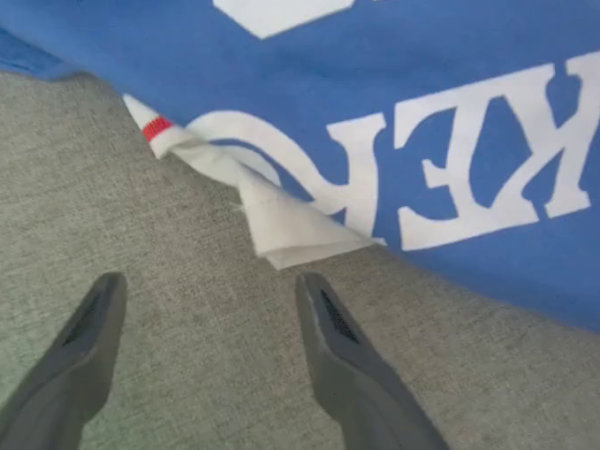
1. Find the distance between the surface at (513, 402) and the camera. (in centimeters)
Around 14.6 centimeters.
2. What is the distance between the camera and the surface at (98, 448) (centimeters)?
Around 10.6 centimeters.
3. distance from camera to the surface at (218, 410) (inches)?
Around 4.6 inches.
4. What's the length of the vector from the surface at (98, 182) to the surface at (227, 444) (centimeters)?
Around 8.5 centimeters.
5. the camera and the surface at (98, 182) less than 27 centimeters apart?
Yes.
